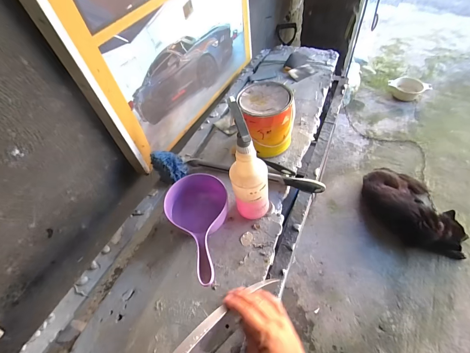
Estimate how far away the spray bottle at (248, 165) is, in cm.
54.9
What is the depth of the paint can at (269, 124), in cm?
75.3
